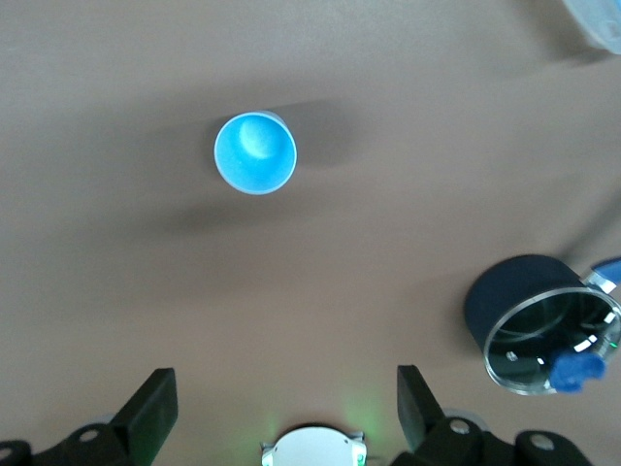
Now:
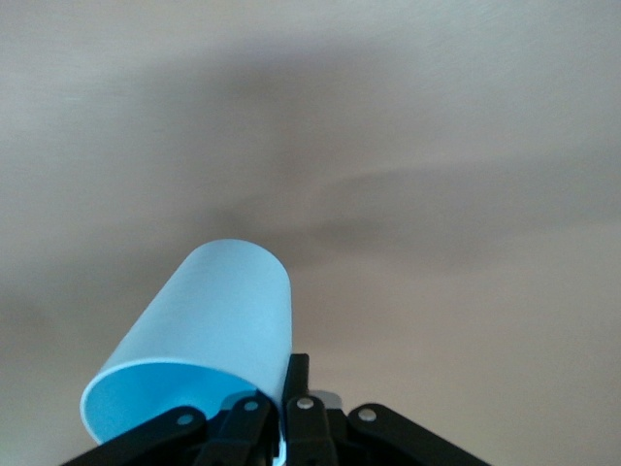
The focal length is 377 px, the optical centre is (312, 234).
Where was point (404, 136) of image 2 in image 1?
[227, 83]
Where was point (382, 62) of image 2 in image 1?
[209, 37]
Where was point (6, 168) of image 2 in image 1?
out of view
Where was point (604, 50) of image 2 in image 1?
[325, 40]
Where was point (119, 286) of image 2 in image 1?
[43, 188]
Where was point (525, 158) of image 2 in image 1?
[298, 99]
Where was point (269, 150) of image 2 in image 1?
[146, 89]
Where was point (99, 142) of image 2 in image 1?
[29, 77]
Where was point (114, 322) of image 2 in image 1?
[37, 218]
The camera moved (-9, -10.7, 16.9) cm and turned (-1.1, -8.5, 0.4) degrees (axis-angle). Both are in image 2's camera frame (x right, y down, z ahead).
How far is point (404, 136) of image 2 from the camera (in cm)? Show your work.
Same point in image 1: (227, 83)
Lens distortion: small
Without the rotation = (227, 83) rotated by (1.1, 8.5, -0.4) degrees = (283, 78)
Disparity in x = 283 - 404 = -121 px
Pixels from centre = 283 - 312 = -29 px
Depth = (focal length · move right - pixels from centre · move ahead) / disparity = (377 · (-9) - (-29) · 16.9) / (-121) = (-3393 - (-490.1)) / (-121) = -2902.9 / (-121) = 24.0 cm
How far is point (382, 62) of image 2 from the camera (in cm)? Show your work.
Same point in image 1: (209, 37)
Lens distortion: small
Without the rotation = (209, 37) rotated by (1.1, 8.5, -0.4) degrees = (265, 34)
Disparity in x = 265 - 382 = -117 px
Pixels from centre = 265 - 312 = -47 px
Depth = (focal length · move right - pixels from centre · move ahead) / disparity = (377 · (-9) - (-47) · 16.9) / (-117) = (-3393 - (-794.3)) / (-117) = -2598.7 / (-117) = 22.2 cm
